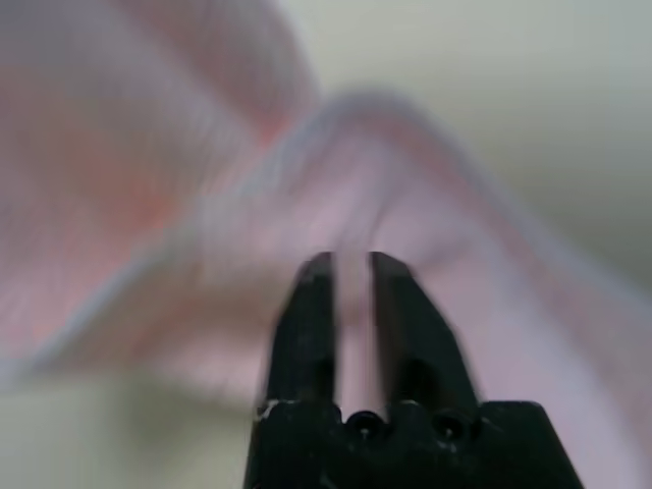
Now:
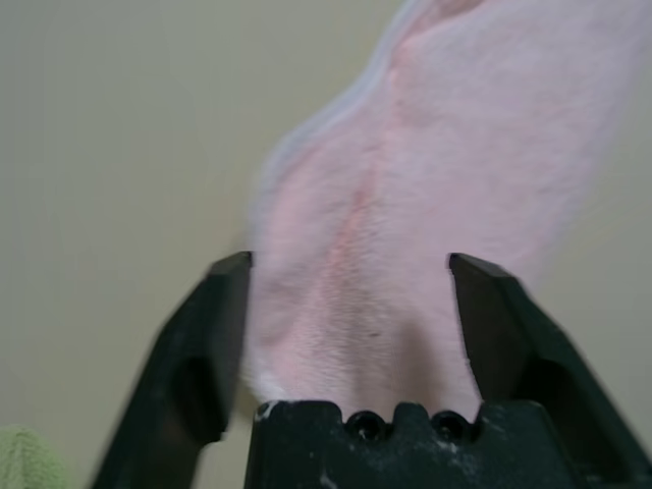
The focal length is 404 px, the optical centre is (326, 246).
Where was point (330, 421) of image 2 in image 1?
on the gripper
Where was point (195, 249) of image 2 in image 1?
out of view
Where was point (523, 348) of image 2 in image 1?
on the gripper
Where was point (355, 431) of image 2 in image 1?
on the gripper
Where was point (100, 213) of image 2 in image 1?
out of view
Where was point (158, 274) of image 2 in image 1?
out of view
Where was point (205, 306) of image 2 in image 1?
on the gripper
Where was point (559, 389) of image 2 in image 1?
on the gripper
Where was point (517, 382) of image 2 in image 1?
on the gripper
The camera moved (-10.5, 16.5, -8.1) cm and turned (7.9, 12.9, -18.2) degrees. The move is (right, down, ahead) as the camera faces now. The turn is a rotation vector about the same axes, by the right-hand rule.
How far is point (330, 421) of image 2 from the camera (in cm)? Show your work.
Same point in image 1: it moves with the camera, so can't triangulate
Estimated depth ≈ 6.2 cm
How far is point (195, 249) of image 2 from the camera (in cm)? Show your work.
Same point in image 1: out of view, so can't triangulate
Estimated depth ≈ 20.9 cm
